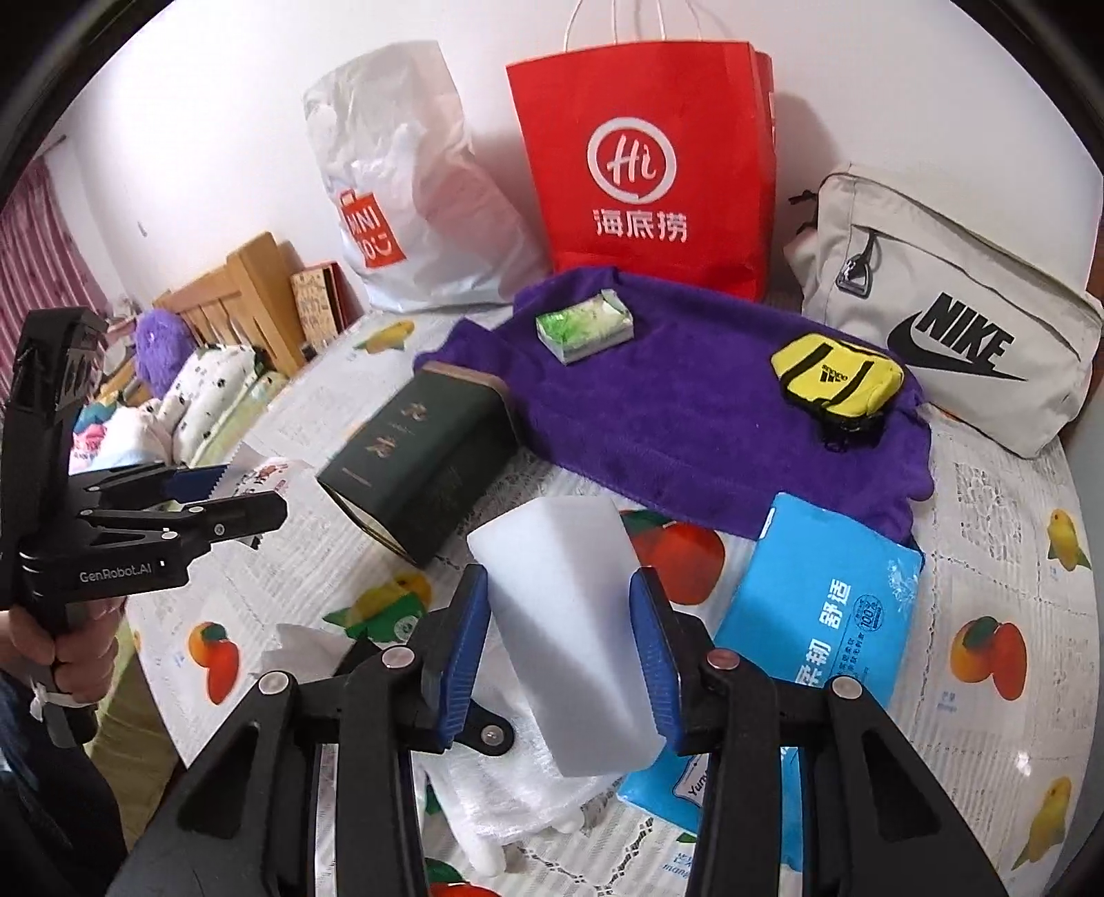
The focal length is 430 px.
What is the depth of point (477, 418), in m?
0.254
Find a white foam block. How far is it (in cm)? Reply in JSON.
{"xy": [566, 621], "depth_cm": 10.9}
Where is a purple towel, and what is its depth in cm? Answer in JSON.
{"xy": [690, 428], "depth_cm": 29.0}
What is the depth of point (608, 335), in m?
0.353
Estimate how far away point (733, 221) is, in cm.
29.8
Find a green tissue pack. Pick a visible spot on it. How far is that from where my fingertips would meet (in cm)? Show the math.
Where the fingertips would meet: at (564, 586), depth ≈ 12.9 cm
Green tissue pack: at (585, 323), depth ≈ 34.7 cm
Forward = object depth − fingertip depth = 34.7 − 12.9 = 21.8 cm
Right of the fingertips ≈ 2.0 cm
Down from the fingertips ≈ -16.0 cm
Distance = √(forward² + right² + down²) = √(21.8² + 2.0² + (-16.0)²) = 27.1 cm
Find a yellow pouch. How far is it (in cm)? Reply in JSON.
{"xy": [835, 376], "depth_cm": 26.7}
